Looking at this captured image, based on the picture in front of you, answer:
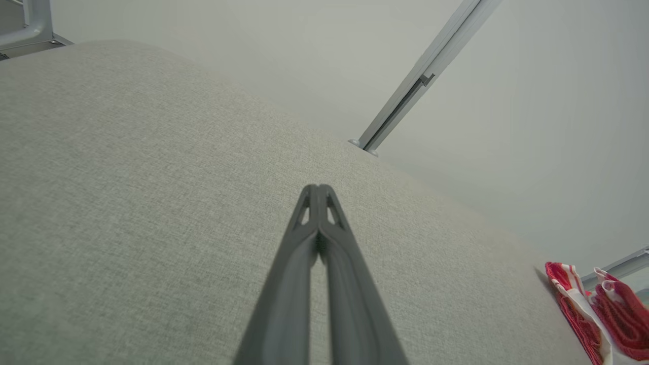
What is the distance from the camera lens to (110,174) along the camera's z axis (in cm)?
18.8

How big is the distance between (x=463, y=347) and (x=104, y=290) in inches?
11.45

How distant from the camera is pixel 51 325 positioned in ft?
0.388

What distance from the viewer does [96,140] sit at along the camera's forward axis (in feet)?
0.665

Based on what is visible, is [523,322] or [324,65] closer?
[523,322]

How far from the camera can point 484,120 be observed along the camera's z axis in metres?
0.667

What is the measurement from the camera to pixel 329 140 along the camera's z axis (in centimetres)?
39.9

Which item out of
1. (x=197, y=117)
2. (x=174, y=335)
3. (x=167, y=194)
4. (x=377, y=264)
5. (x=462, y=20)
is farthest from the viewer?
(x=462, y=20)

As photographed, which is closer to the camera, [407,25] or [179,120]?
[179,120]

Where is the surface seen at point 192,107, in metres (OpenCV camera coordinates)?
(-0.155, -0.081, 0.292)

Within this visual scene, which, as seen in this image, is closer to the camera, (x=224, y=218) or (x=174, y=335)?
(x=174, y=335)

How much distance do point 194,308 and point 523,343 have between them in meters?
0.348

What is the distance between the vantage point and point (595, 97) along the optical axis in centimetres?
58.8

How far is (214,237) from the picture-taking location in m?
0.192

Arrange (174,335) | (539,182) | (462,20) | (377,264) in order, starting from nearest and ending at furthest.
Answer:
(174,335)
(377,264)
(462,20)
(539,182)

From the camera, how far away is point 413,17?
1.830ft

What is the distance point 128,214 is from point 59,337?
0.079m

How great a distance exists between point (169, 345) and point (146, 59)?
36.2cm

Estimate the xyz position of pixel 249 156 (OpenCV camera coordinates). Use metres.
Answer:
(-0.082, -0.021, 0.274)

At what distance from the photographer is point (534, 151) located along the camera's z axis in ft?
2.272

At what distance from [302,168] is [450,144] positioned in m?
0.581

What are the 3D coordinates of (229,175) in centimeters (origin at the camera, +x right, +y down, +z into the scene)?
(-9.1, 0.0, 24.2)

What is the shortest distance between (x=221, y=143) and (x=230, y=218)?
98 mm
